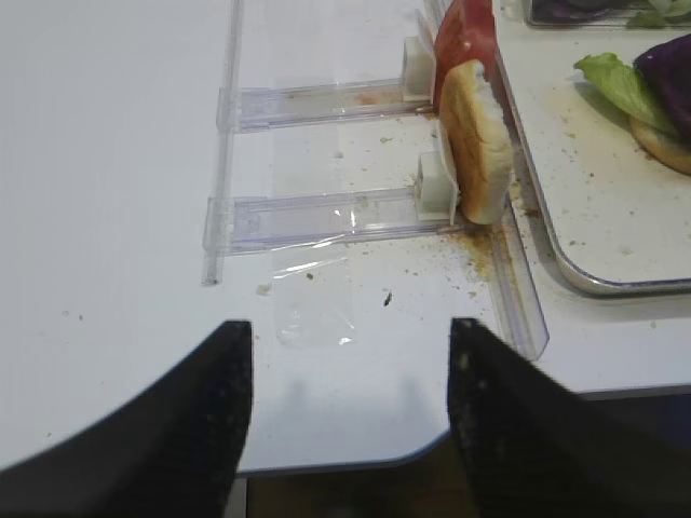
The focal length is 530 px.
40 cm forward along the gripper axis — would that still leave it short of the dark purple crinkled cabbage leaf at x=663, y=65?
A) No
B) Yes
A) No
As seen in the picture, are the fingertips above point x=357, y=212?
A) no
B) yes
A) no
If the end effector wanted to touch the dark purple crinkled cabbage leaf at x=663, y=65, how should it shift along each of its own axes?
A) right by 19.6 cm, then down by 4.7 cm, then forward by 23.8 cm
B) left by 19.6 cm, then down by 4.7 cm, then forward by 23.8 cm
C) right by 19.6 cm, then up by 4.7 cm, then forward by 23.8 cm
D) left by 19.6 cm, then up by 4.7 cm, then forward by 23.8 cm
C) right by 19.6 cm, then up by 4.7 cm, then forward by 23.8 cm
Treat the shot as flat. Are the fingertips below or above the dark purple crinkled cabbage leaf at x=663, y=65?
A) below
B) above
A) below
